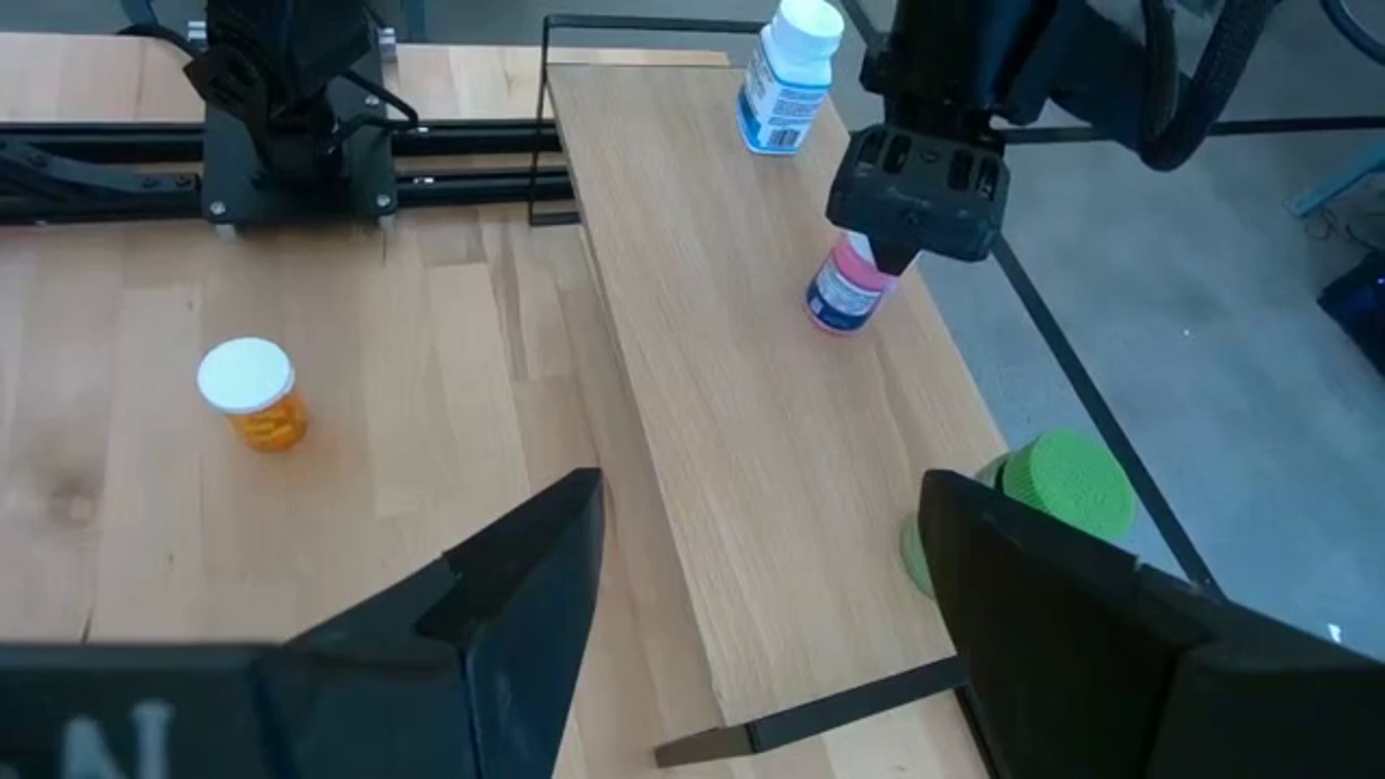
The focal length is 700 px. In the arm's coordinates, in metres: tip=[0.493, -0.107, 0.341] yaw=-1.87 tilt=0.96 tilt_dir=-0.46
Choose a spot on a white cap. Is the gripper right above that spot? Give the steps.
White cap: pixel (247, 368)
Spot straight below the gripper: (577, 742)
Offset right in the picture ~ -0.203 m
Offset up in the picture ~ 0.172 m
Picture right, in the arm's axes = (cos(yaw), sin(yaw)) = (cos(-1.87), sin(-1.87)) = (-0.295, -0.956)
Picture up, in the arm's axes = (-sin(yaw), cos(yaw)) = (0.956, -0.295)
Move = offset right * picture right + offset up * picture up = -0.203 * (-0.295, -0.956) + 0.172 * (0.956, -0.295) = (0.224, 0.143) m
Goal = tip + move = (0.493, -0.107) + (0.224, 0.143) = (0.717, 0.036) m
Distance to move = sqrt(0.224**2 + 0.143**2) = 0.266 m
Lined up (within 0.02 m)? 0.266 >= 0.02, so no
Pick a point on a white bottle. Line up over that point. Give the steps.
White bottle: pixel (782, 98)
Spot straight below the gripper: (577, 742)
Offset right in the picture ~ 0.075 m
Offset up in the picture ~ 0.323 m
Picture right, in the arm's axes = (cos(yaw), sin(yaw)) = (cos(-1.87), sin(-1.87)) = (-0.295, -0.956)
Picture up, in the arm's axes = (-sin(yaw), cos(yaw)) = (0.956, -0.295)
Move = offset right * picture right + offset up * picture up = 0.075 * (-0.295, -0.956) + 0.323 * (0.956, -0.295) = (0.287, -0.167) m
Goal = tip + move = (0.493, -0.107) + (0.287, -0.167) = (0.780, -0.274) m
Distance to move = sqrt(0.287**2 + (-0.167)**2) = 0.332 m
Lined up before moving (within 0.02 m)? 0.332 >= 0.02, so no
